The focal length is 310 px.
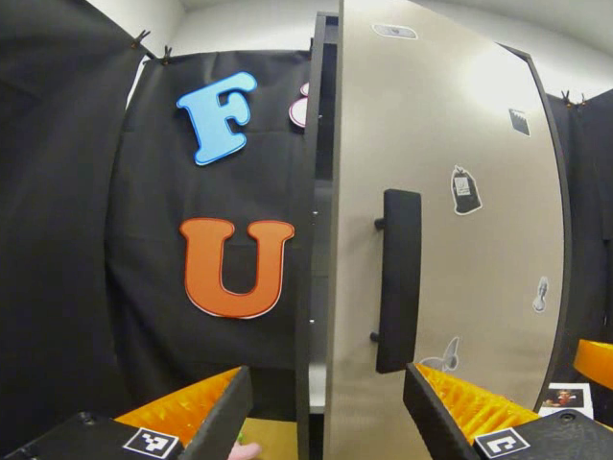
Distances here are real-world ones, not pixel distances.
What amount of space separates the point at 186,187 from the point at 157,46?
787mm

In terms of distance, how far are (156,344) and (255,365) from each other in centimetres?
31.4

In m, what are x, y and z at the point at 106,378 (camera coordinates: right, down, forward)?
(-0.628, 0.504, 0.686)

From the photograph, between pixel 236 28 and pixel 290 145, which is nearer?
pixel 290 145

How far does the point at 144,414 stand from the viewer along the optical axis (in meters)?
0.09

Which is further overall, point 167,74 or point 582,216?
point 167,74

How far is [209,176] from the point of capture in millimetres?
879

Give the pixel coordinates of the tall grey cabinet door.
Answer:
(454,271)

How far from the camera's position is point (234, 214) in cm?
84.2

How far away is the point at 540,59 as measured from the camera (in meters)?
1.01

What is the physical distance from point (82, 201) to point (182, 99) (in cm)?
51.9

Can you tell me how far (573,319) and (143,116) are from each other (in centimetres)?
172.3

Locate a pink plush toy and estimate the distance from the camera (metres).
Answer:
(238, 456), 0.458 metres

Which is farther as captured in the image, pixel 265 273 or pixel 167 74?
pixel 167 74

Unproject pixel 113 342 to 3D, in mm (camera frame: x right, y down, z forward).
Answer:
(-610, 385, 756)

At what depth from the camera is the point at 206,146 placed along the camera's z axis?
90.2 centimetres

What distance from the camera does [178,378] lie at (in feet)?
2.55

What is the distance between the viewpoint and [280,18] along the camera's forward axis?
108.7 centimetres

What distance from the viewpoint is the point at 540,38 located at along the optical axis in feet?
3.37
